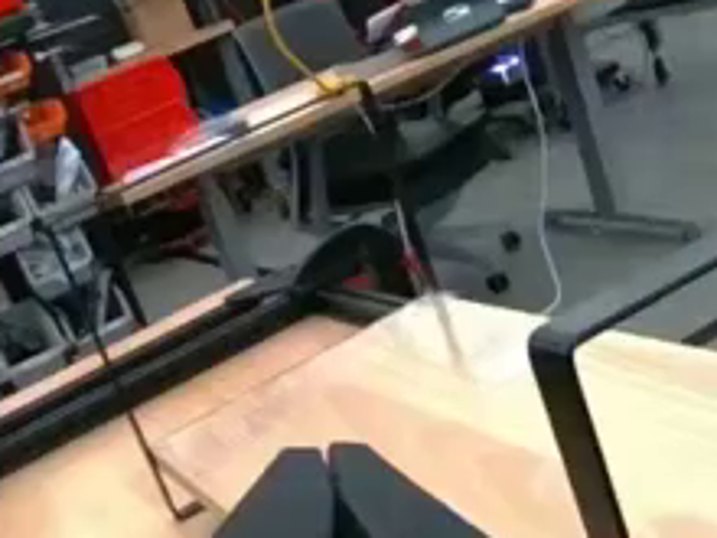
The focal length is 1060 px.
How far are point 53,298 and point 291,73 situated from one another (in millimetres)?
1055

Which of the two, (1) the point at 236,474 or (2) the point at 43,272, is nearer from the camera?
(1) the point at 236,474

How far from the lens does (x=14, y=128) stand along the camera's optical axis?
2.288 m

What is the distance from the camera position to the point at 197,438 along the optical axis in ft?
1.780

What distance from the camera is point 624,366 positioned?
471 millimetres

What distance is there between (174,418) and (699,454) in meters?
0.429

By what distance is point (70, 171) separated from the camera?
236.1cm

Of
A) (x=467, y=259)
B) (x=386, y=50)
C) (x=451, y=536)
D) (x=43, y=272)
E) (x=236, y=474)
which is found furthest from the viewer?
(x=467, y=259)

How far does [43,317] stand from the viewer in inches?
94.51

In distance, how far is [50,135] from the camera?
91.27 inches

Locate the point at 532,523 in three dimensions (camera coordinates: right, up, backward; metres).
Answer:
(0.059, -0.088, -0.373)

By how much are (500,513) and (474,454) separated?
0.045 metres

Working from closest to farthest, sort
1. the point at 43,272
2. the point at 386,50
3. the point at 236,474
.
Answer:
the point at 236,474, the point at 43,272, the point at 386,50

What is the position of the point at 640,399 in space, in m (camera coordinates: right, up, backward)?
(0.110, -0.052, -0.435)

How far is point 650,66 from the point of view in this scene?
17.179 ft

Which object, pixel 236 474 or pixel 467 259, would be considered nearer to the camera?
pixel 236 474

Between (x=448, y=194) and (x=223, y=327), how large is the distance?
247.4 cm

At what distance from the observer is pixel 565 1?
2.782m

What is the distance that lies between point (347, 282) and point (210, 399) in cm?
16.5

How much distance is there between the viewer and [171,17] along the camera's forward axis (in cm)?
400.4

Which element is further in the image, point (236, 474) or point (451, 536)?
point (236, 474)

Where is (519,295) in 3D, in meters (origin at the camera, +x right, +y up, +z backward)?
(0.458, -0.079, -3.176)
